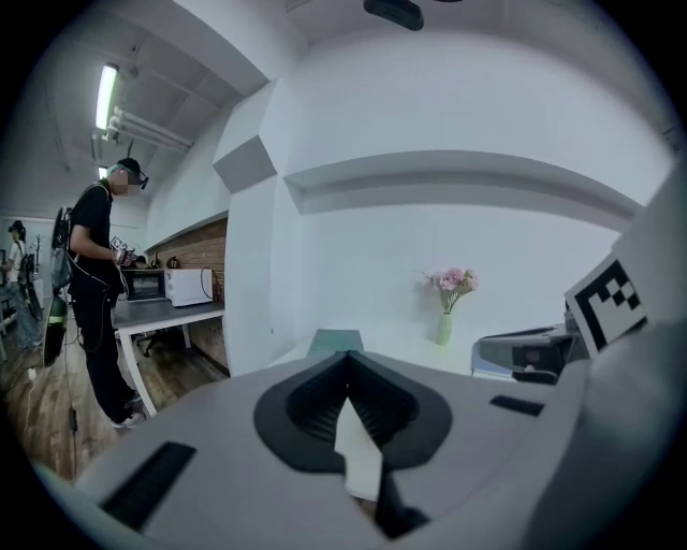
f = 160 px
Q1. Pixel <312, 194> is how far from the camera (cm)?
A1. 78.7

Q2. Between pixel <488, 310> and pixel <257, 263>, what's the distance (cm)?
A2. 101.7

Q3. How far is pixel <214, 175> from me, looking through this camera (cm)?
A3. 98.7

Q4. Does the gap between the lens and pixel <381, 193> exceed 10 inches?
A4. yes

